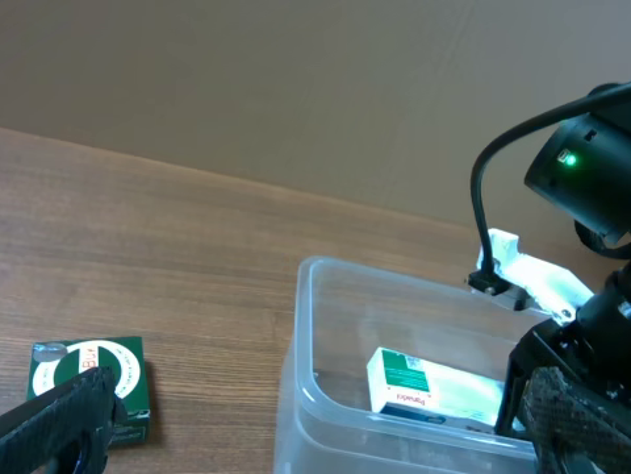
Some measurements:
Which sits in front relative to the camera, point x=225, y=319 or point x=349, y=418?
Point x=349, y=418 is nearer the lens.
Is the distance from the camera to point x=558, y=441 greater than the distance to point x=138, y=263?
Nope
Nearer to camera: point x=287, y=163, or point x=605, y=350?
Point x=605, y=350 is nearer.
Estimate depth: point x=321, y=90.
21.5 inches or so.
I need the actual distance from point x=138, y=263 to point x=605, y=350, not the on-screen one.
Around 14.1 inches.
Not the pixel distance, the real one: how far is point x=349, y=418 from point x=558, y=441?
About 4.6 inches apart.
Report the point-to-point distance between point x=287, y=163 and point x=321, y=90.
About 4.3 inches apart.
